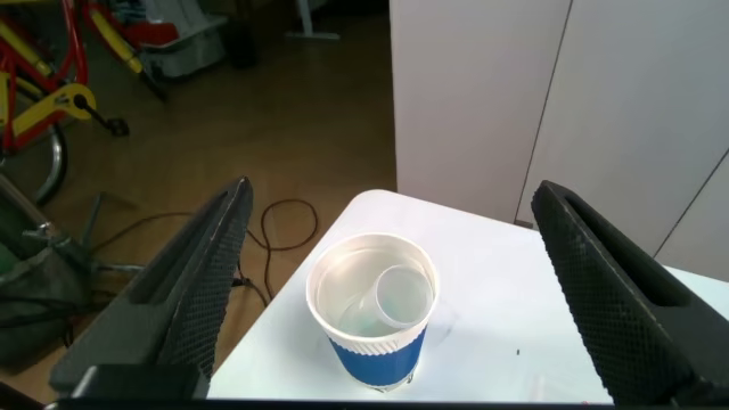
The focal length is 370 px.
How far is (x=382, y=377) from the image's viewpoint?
0.771 ft

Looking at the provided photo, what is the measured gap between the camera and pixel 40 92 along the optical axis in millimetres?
1855

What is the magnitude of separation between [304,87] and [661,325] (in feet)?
8.24

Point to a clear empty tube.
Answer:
[398,298]

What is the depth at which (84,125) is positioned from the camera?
2372 mm

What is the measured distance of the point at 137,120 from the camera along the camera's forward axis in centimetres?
234.5

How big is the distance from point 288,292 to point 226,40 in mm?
2936

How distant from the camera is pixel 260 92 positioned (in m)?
2.42

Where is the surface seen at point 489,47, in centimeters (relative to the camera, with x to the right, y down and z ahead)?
(31.0, -36.9, 86.4)

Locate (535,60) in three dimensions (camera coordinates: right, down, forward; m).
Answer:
(0.429, -0.343, 0.879)

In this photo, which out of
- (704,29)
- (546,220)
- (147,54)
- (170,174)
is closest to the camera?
(546,220)

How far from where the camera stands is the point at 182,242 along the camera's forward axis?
8.9cm

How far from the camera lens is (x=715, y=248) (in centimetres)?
91.6

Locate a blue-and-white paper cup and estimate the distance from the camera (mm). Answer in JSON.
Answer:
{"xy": [374, 313], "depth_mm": 221}

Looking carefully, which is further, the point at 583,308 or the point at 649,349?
the point at 583,308

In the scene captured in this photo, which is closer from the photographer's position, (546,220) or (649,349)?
(649,349)

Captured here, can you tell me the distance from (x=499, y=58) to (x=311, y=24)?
2.75 metres

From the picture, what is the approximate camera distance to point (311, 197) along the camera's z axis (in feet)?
5.32

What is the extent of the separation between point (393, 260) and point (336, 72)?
247.7 cm
